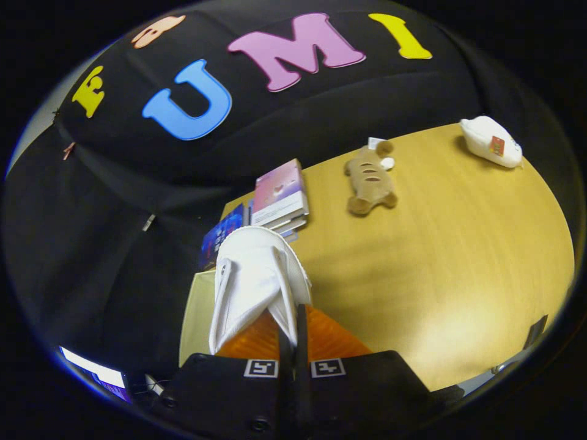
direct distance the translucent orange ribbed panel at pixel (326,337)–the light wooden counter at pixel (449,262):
13.4 inches.
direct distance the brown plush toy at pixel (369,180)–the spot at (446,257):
10.4 inches.
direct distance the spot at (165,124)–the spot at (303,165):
23.4 inches.
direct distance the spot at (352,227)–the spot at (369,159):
8.5 inches.
